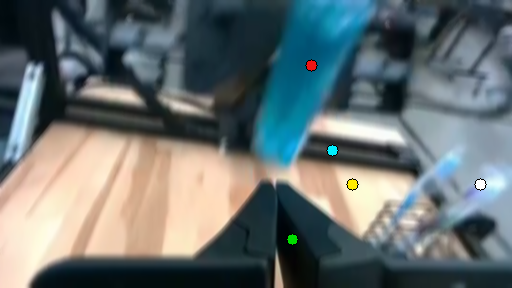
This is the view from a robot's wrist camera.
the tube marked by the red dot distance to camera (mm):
94
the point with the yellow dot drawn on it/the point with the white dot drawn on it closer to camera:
point with the white dot drawn on it
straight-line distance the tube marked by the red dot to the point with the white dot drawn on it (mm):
337
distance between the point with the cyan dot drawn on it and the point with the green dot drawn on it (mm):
591
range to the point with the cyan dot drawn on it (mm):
652
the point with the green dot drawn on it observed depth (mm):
81
